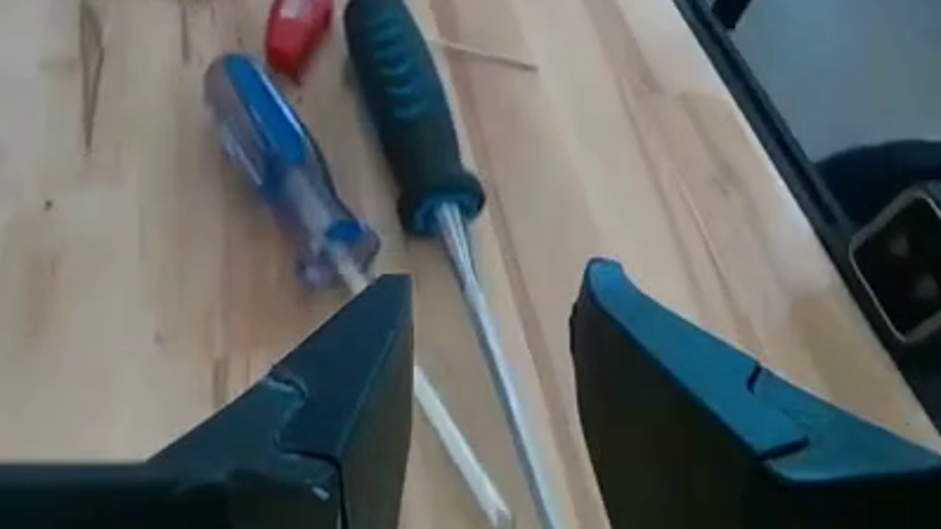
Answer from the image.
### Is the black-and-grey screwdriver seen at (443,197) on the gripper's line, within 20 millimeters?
No

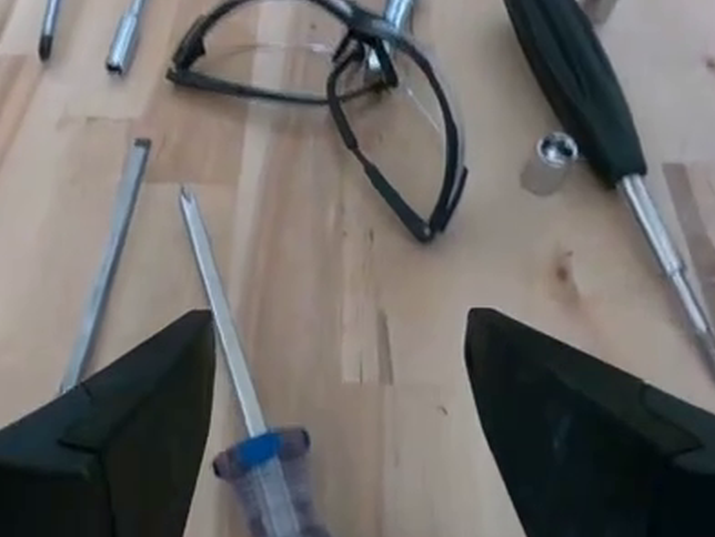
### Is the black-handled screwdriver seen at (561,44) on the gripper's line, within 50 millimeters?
No

